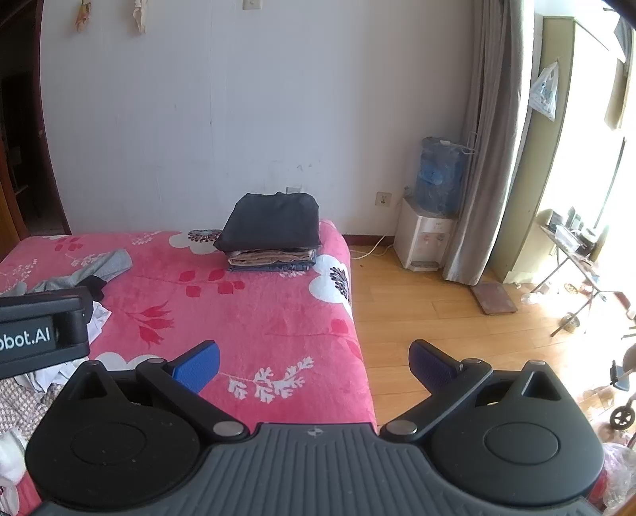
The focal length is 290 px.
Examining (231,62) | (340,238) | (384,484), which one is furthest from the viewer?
(231,62)

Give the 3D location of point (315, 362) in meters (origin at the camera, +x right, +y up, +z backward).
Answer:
(0.001, -0.172, -0.557)

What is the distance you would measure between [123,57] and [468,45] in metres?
1.76

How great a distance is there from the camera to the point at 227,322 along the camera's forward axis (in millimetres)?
634

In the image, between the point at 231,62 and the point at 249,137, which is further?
the point at 249,137

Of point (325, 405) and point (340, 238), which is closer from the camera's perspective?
point (325, 405)

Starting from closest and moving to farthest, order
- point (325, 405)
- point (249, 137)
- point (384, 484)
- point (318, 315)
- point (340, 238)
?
1. point (384, 484)
2. point (325, 405)
3. point (318, 315)
4. point (340, 238)
5. point (249, 137)

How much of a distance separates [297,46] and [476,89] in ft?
2.84

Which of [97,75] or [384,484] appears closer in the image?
[384,484]

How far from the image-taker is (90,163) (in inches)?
52.66

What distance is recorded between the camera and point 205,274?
757mm

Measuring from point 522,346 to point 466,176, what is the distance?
2.867ft

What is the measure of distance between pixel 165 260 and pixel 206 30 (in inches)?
44.22

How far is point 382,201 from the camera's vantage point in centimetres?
160.3

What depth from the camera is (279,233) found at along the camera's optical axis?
28.73 inches

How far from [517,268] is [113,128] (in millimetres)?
2427

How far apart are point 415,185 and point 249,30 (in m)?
1.15

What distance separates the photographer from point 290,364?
1.800 ft

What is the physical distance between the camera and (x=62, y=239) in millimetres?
852

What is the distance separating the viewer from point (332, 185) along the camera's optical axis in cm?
154.2

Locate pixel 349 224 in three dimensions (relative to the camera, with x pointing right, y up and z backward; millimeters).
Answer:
(195, 278, -1697)

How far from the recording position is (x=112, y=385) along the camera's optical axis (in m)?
0.07

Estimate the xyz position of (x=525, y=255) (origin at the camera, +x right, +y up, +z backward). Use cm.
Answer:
(118.6, 10.1, -138.5)
